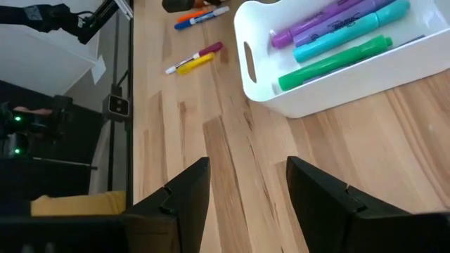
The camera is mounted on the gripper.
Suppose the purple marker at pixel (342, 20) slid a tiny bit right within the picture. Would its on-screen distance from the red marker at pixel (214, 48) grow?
yes

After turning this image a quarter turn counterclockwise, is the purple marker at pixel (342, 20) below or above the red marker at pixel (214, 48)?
above

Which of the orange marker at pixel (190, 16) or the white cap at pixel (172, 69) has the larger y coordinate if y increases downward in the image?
the white cap

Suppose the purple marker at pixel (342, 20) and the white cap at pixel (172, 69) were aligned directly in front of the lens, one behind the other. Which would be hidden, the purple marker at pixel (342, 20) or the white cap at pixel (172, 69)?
the white cap

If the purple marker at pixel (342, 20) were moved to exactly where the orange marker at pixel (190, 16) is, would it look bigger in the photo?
no

